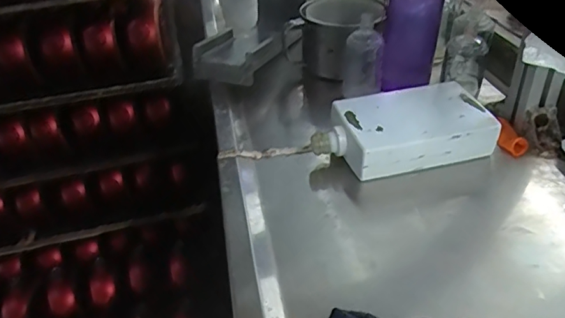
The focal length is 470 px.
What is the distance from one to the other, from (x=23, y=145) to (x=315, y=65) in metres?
0.640

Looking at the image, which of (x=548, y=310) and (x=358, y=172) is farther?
(x=358, y=172)

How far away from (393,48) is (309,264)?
315mm

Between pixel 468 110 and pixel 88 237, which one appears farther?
pixel 88 237

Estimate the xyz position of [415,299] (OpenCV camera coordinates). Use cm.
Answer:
(18.5, 19.5, 65.9)

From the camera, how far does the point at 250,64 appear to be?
0.726 meters

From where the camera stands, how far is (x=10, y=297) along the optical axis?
103.4cm

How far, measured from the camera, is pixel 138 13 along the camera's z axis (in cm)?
87.3

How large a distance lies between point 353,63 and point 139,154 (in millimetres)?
587

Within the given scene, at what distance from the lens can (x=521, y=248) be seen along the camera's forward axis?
1.495ft

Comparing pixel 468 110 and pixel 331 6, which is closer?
pixel 468 110

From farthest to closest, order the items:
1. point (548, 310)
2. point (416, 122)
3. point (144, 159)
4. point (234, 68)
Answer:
point (144, 159) > point (234, 68) > point (416, 122) > point (548, 310)

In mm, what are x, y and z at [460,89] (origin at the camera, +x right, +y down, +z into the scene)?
(237, -92, 631)

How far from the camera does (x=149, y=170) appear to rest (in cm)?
108.8

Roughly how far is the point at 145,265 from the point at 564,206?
85.5cm

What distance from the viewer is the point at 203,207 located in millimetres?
1119

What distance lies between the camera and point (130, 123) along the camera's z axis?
1.001 m

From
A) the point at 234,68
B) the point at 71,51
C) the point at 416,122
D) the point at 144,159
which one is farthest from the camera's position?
the point at 144,159

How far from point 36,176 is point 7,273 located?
0.271 m

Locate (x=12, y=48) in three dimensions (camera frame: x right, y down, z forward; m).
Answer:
(-0.482, -0.196, 0.843)

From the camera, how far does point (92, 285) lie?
1.021 m

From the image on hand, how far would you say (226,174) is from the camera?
54.9cm

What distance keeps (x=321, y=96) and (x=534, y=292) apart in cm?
46.3
